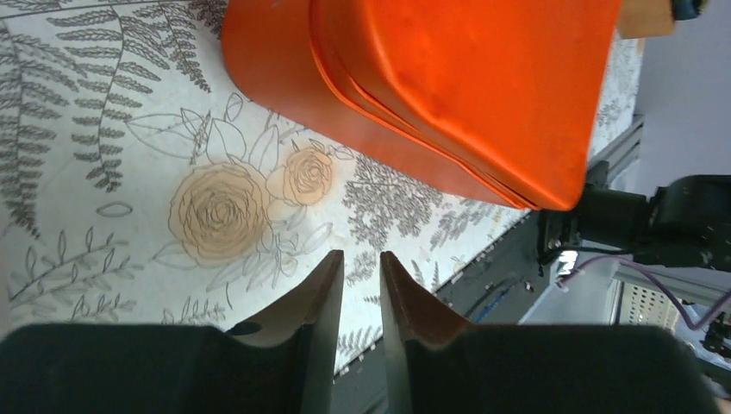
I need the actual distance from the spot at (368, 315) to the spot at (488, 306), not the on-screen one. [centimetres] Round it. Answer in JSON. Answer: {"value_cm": 16}
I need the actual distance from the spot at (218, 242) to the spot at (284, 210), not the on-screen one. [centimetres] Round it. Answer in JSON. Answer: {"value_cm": 3}
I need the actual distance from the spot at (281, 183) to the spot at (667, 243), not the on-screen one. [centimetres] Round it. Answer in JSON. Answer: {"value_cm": 37}
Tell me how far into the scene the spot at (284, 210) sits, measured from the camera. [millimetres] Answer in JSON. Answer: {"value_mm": 162}
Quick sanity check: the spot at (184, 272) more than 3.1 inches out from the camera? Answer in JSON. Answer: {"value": true}
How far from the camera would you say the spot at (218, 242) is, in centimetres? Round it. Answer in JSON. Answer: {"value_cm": 14}
